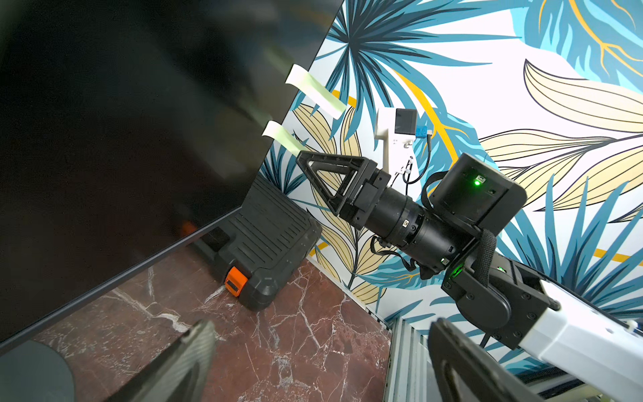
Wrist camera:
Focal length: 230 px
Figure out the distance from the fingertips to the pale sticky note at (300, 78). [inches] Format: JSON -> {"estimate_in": 8.7}
